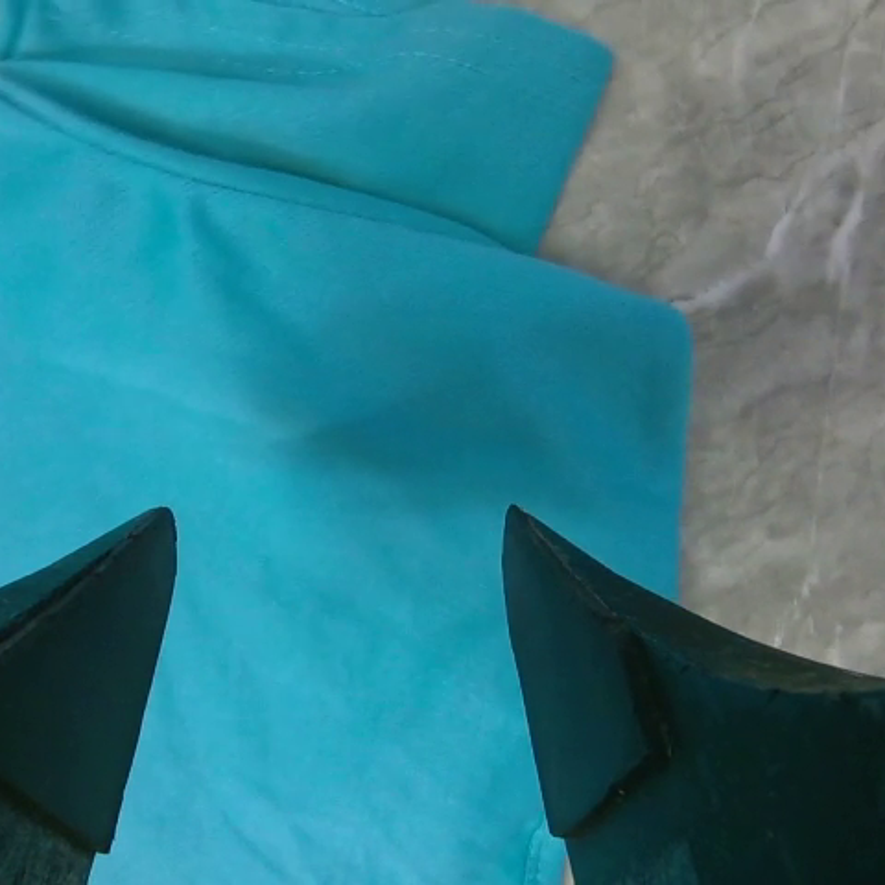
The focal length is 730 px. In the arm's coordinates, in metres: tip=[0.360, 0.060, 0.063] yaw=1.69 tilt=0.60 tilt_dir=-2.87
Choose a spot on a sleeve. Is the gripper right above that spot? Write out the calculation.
Sleeve: pixel (450, 109)
Spot straight below the gripper: (364, 451)
Error right in the image: about 0.022 m
Error up in the image: about 0.087 m
Image right, in the arm's axes = (cos(yaw), sin(yaw)) = (cos(1.69), sin(1.69)) = (-0.119, 0.993)
Image up, in the arm's axes = (-sin(yaw), cos(yaw)) = (-0.993, -0.119)
Move = error right * image right + error up * image up = 0.022 * (-0.119, 0.993) + 0.087 * (-0.993, -0.119) = (-0.089, 0.011) m
Goal = tip + move = (0.360, 0.060) + (-0.089, 0.011) = (0.271, 0.071) m
Distance to move = sqrt((-0.089)^2 + 0.011^2) = 0.090 m
Lined up (within 0.02 m)? 0.090 >= 0.02, so no
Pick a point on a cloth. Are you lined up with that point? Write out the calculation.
Cloth: pixel (188, 257)
Spot straight below the gripper: (364, 451)
Error right in the image: about -0.045 m
Error up in the image: about 0.052 m
Image right, in the arm's axes = (cos(yaw), sin(yaw)) = (cos(1.69), sin(1.69)) = (-0.119, 0.993)
Image up, in the arm's axes = (-sin(yaw), cos(yaw)) = (-0.993, -0.119)
Move = error right * image right + error up * image up = -0.045 * (-0.119, 0.993) + 0.052 * (-0.993, -0.119) = (-0.046, -0.051) m
Goal = tip + move = (0.360, 0.060) + (-0.046, -0.051) = (0.314, 0.009) m
Distance to move = sqrt((-0.046)^2 + (-0.051)^2) = 0.069 m
Lined up (within 0.02 m)? 0.069 >= 0.02, so no
